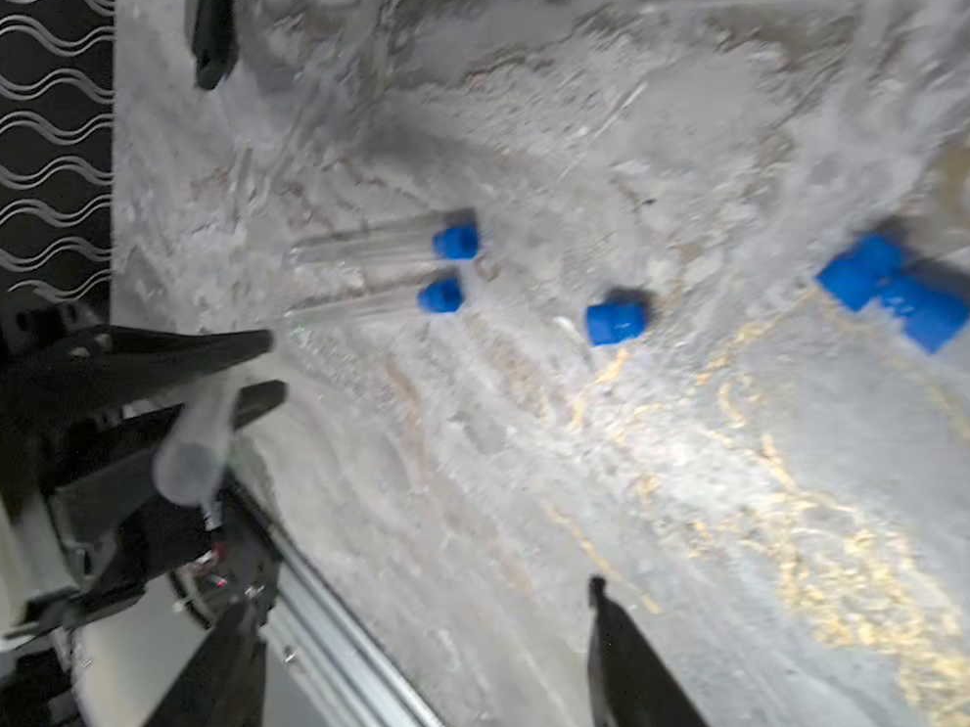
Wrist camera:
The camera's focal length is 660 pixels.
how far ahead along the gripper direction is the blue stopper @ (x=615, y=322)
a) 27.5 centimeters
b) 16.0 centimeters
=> b) 16.0 centimeters
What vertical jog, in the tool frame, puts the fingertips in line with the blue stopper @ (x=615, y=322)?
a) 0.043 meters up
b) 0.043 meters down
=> b) 0.043 meters down
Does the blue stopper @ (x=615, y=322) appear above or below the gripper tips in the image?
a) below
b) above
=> b) above
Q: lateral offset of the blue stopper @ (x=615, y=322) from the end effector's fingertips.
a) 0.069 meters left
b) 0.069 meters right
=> b) 0.069 meters right
